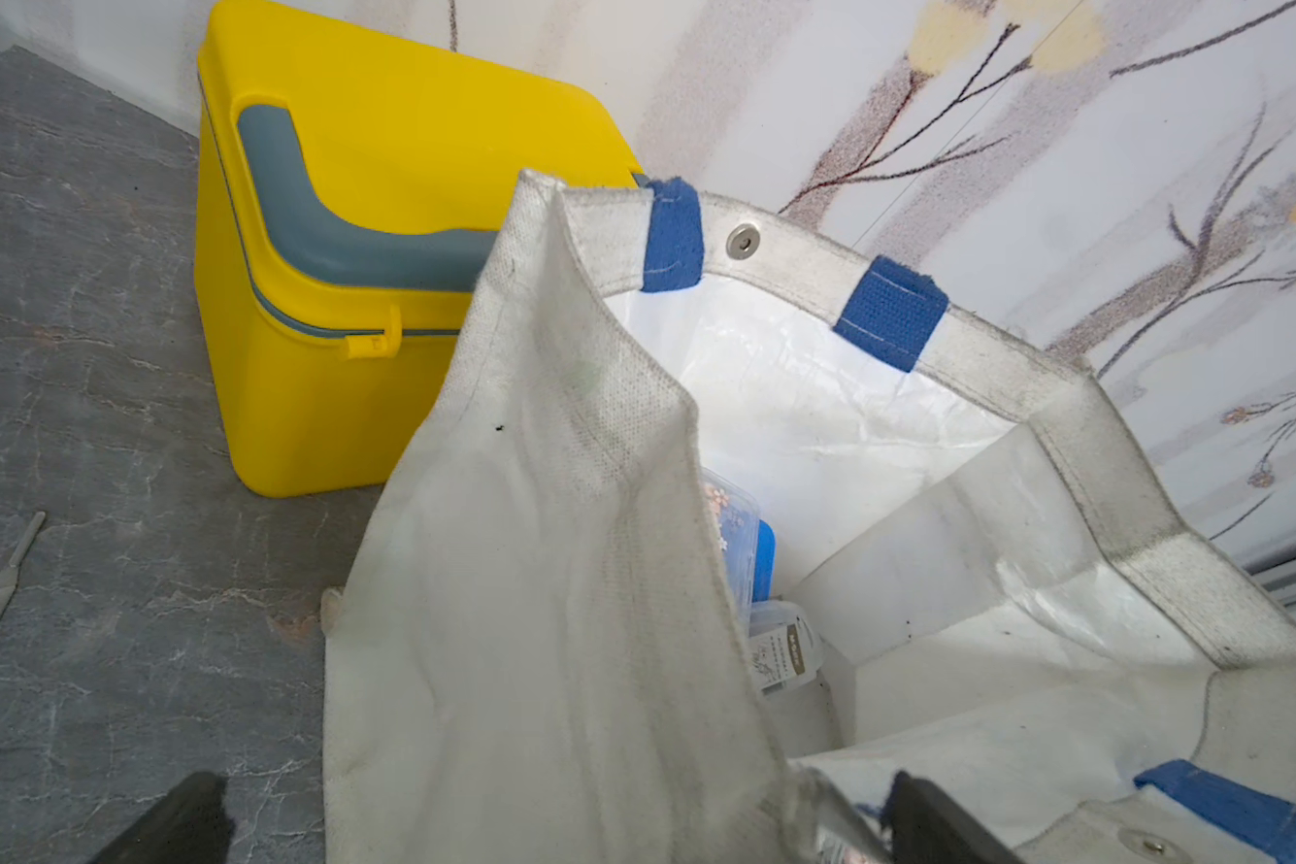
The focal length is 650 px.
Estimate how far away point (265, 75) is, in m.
0.24
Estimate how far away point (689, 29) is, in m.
0.39
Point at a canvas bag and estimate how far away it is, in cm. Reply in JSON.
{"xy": [827, 376], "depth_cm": 30.0}
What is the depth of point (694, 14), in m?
0.38
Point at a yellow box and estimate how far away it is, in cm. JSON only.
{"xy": [387, 137], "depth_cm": 25.6}
